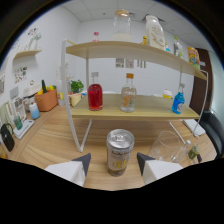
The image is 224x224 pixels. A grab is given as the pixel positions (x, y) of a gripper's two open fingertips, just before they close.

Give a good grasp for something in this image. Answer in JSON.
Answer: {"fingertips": [[102, 145], [136, 149]]}

